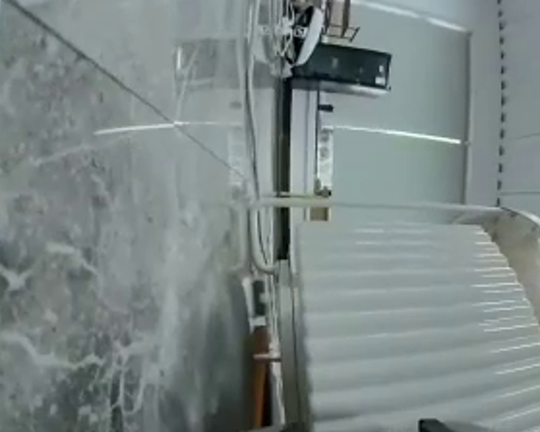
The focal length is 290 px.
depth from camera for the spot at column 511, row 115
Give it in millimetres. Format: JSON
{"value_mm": 2789}
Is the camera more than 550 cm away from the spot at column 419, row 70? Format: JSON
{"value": false}
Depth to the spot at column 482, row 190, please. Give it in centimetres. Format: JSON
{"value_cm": 312.8}
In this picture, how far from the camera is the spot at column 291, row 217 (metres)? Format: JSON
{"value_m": 3.287}
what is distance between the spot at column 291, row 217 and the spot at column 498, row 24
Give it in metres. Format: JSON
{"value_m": 3.865}
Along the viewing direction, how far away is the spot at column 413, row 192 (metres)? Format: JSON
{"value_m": 3.382}
